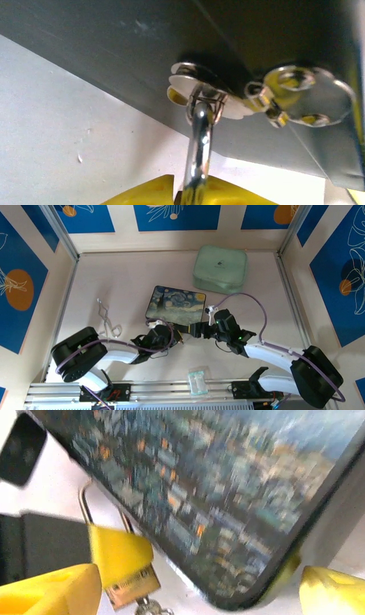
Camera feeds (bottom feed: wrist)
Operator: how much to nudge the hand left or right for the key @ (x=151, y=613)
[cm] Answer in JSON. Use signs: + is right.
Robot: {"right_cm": -2.9}
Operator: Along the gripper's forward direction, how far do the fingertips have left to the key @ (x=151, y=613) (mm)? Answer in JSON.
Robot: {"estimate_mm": 40}
